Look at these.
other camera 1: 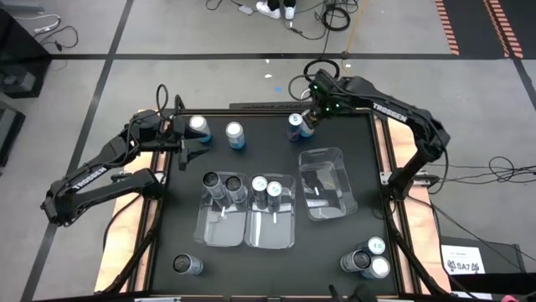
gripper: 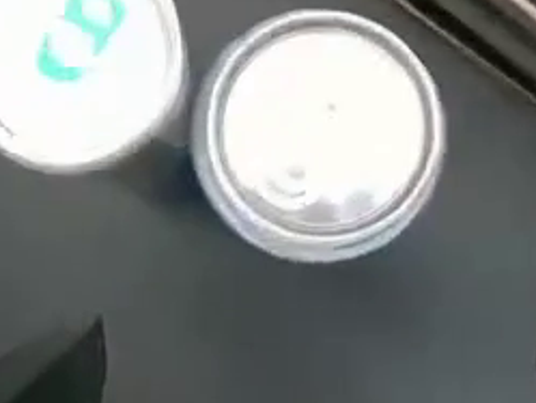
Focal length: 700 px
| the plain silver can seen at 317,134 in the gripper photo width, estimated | 6.3 centimeters. |
